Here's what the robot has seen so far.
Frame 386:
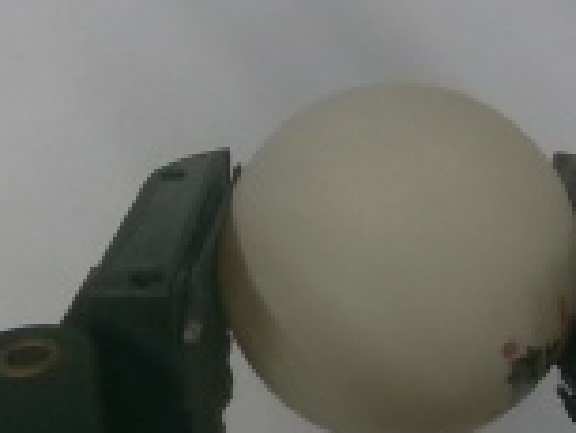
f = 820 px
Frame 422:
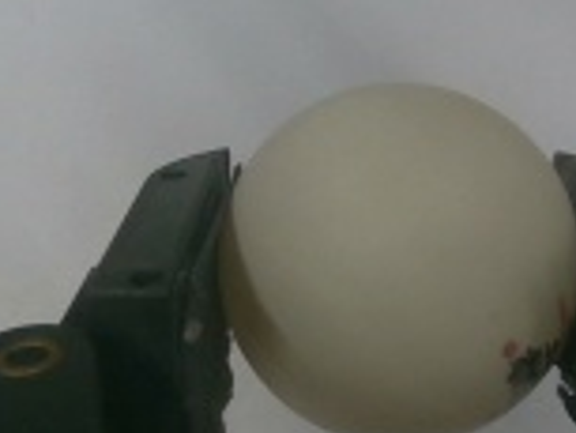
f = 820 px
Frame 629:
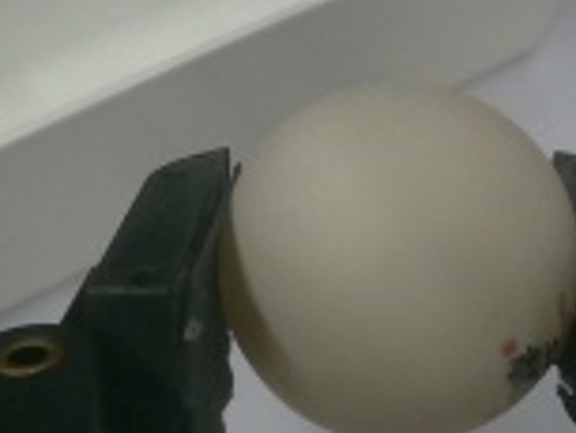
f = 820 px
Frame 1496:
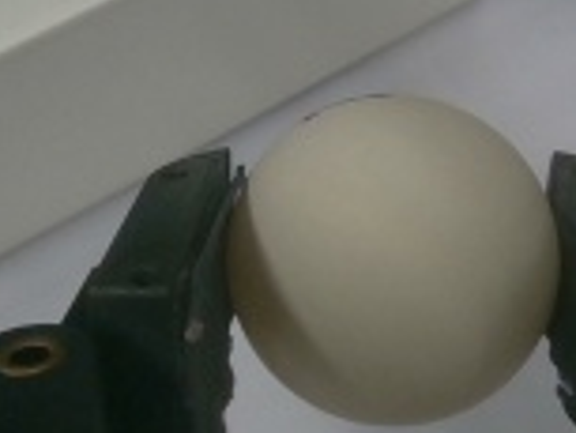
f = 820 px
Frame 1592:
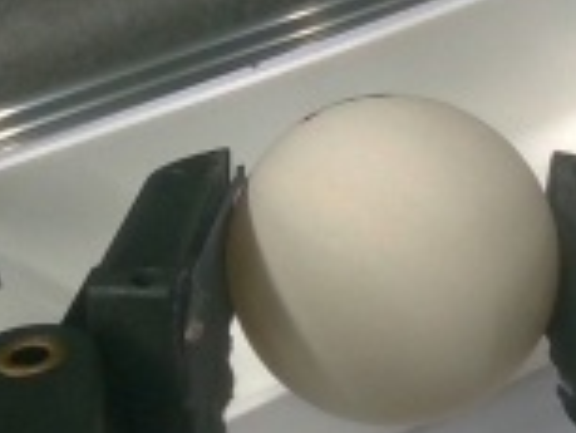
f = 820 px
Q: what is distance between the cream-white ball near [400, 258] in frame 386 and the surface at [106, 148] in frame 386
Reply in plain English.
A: They're about 6.9 inches apart.
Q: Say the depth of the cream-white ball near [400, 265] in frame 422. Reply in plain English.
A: Approximately 2.7 inches.
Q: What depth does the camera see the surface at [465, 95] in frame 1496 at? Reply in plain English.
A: Somewhere near 12.1 inches.
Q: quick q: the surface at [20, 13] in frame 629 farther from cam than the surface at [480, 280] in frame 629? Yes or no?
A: yes
